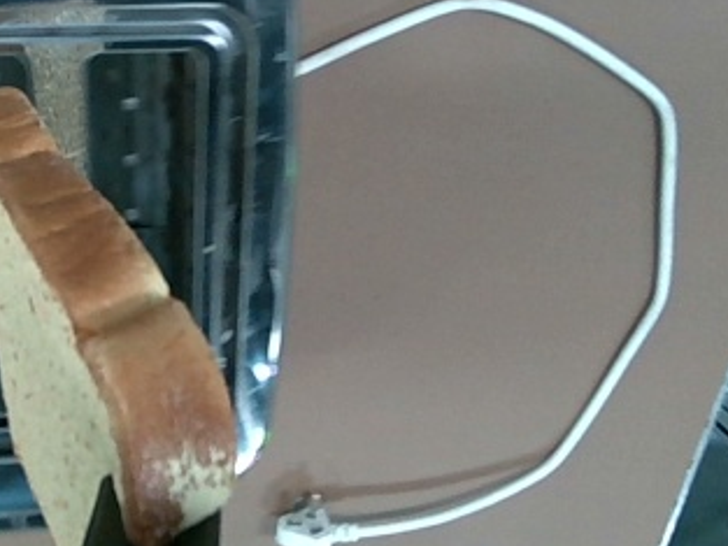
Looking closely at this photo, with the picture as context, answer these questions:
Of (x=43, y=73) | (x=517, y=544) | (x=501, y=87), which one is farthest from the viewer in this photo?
(x=517, y=544)

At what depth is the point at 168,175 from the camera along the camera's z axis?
0.29m

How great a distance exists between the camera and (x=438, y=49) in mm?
496

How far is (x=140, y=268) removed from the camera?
14.2cm

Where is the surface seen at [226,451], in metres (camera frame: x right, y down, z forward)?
(-0.021, 0.027, 0.136)

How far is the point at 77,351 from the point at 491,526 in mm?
617

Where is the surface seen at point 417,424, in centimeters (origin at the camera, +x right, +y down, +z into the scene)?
(3.4, 10.1, 63.0)

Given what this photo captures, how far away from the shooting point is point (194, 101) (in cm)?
28.0

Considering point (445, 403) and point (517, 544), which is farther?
point (517, 544)

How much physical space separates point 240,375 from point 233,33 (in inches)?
5.14

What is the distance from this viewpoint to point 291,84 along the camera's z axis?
0.29 metres

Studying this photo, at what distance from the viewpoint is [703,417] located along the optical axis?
71.7 cm

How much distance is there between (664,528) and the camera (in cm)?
77.2

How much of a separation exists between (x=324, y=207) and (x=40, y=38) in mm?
284

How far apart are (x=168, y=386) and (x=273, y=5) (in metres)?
0.17

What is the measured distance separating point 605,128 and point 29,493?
0.39 metres

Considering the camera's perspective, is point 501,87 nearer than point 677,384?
Yes

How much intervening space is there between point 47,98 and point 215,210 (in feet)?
0.23

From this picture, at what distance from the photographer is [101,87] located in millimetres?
266

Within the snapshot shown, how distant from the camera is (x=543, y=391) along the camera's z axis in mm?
652

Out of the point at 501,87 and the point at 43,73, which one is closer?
the point at 43,73

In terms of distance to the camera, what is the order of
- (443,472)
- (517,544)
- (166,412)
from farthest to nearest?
(517,544) > (443,472) > (166,412)

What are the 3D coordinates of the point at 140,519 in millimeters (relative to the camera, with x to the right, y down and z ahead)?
(-32, 36, 130)
